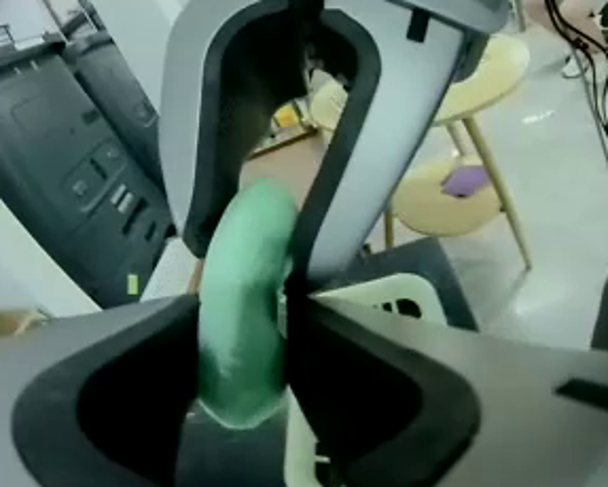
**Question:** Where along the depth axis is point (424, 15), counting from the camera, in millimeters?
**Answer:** 99

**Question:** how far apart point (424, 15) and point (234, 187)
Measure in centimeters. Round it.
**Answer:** 10

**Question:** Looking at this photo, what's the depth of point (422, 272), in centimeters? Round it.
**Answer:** 22

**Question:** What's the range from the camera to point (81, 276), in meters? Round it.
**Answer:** 0.85

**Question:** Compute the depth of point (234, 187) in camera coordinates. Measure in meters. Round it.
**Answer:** 0.12

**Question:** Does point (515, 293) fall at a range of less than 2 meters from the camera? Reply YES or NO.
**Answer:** YES

